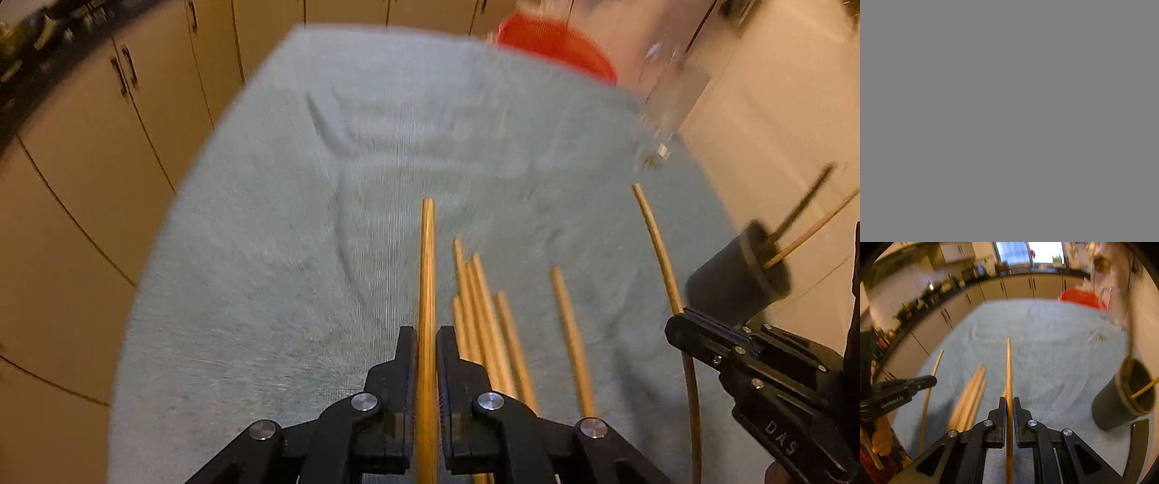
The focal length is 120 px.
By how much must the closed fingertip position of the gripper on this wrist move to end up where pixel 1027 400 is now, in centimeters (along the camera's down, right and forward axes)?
(1.3, 3.3, 5.6)

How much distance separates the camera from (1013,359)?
9.66 inches

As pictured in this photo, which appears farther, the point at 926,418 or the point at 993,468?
the point at 926,418

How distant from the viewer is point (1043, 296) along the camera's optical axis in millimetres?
1150

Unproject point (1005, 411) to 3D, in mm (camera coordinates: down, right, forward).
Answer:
(35, -2, 96)

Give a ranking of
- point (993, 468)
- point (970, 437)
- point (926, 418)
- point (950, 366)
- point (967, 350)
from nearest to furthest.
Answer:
point (970, 437)
point (993, 468)
point (926, 418)
point (950, 366)
point (967, 350)

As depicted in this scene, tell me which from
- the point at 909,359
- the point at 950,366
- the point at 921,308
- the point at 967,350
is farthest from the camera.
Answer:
the point at 921,308

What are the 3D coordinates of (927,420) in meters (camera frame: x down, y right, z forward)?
(0.110, -0.177, 0.191)

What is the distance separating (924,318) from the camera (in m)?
0.725

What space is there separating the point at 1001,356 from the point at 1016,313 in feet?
0.719

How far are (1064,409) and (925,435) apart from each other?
27.8 cm

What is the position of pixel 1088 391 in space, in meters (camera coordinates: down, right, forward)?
(0.037, 0.146, 0.165)

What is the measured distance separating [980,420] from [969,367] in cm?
12.8

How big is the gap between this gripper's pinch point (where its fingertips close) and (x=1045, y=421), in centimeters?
7.6

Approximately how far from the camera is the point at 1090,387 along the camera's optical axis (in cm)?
16.8

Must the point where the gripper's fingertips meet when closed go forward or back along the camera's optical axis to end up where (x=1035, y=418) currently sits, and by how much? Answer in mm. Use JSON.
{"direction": "forward", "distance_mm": 35}

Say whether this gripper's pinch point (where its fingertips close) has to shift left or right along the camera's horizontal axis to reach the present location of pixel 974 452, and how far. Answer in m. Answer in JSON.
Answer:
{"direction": "left", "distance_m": 0.019}

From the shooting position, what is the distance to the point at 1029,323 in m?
0.323

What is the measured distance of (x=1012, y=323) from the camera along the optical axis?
341 millimetres

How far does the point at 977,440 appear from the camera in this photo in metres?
0.060

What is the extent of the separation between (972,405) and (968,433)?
13.2 centimetres

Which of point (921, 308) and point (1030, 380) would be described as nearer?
point (1030, 380)

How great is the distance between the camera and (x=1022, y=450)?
0.136 m

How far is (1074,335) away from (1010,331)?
0.179m

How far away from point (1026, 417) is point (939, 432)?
0.189m

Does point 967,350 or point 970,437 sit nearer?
point 970,437

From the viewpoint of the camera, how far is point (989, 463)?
13.0 cm
